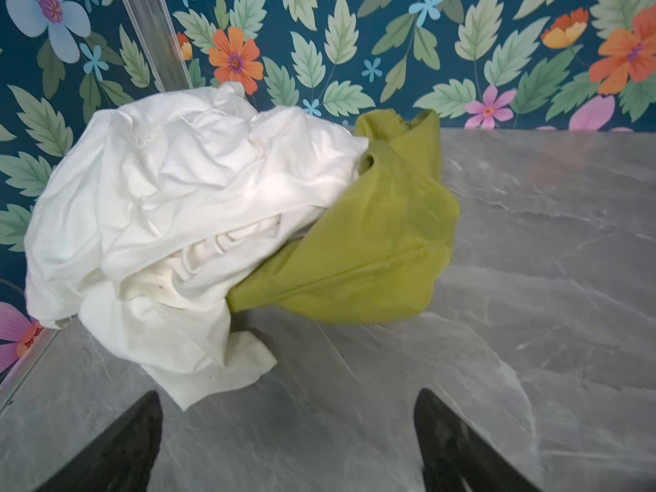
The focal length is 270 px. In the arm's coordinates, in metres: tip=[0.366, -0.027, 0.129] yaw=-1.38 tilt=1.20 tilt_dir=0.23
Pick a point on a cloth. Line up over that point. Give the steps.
Cloth: at (360, 270)
Spot straight below the gripper: (306, 456)
Offset right in the image ~ 0.040 m
Offset up in the image ~ 0.077 m
Image right, in the arm's axes = (cos(yaw), sin(yaw)) = (cos(-1.38), sin(-1.38)) = (0.190, -0.982)
Image up, in the arm's axes = (-sin(yaw), cos(yaw)) = (0.982, 0.190)
Move = offset right * image right + offset up * image up = 0.040 * (0.190, -0.982) + 0.077 * (0.982, 0.190) = (0.083, -0.025) m
Target = tip + move = (0.366, -0.027) + (0.083, -0.025) = (0.449, -0.052) m
Distance to move = sqrt(0.083**2 + (-0.025)**2) = 0.087 m
Lined up already (within 0.02 m)? 0.087 >= 0.02, so no
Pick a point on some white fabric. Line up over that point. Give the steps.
White fabric: at (188, 183)
Spot straight below the gripper: (306, 456)
Offset right in the image ~ -0.076 m
Offset up in the image ~ 0.145 m
Image right, in the arm's axes = (cos(yaw), sin(yaw)) = (cos(-1.38), sin(-1.38)) = (0.190, -0.982)
Image up, in the arm's axes = (-sin(yaw), cos(yaw)) = (0.982, 0.190)
Move = offset right * image right + offset up * image up = -0.076 * (0.190, -0.982) + 0.145 * (0.982, 0.190) = (0.128, 0.102) m
Target = tip + move = (0.366, -0.027) + (0.128, 0.102) = (0.494, 0.075) m
Distance to move = sqrt(0.128**2 + 0.102**2) = 0.164 m
Lined up already (within 0.02 m)? 0.164 >= 0.02, so no
